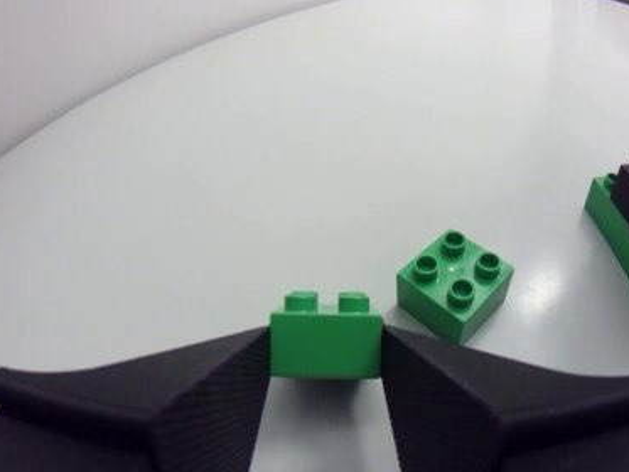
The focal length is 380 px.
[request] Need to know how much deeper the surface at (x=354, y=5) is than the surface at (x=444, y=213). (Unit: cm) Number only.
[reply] 37.1
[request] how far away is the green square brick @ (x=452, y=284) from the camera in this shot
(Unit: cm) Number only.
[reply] 12.1
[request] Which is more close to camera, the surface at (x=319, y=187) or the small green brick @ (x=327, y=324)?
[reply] small green brick @ (x=327, y=324)
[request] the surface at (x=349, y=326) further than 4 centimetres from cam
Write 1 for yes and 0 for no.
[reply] 1
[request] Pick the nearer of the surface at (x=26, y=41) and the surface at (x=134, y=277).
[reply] surface at (x=134, y=277)
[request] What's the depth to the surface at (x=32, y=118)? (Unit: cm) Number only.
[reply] 45.0
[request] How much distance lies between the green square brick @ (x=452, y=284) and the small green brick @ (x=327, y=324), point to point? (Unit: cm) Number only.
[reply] 4.6
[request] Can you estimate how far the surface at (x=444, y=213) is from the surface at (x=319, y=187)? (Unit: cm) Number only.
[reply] 6.9
